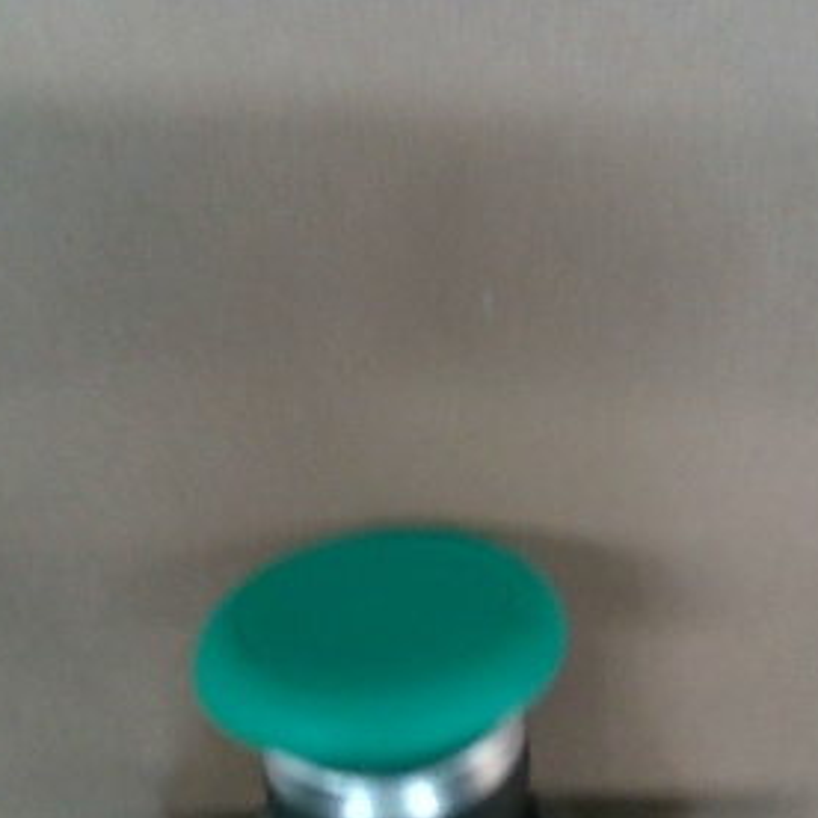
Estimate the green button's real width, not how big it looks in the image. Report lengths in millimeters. The green button: about 37 millimetres.
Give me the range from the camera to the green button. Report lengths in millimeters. I'd estimate 114 millimetres.
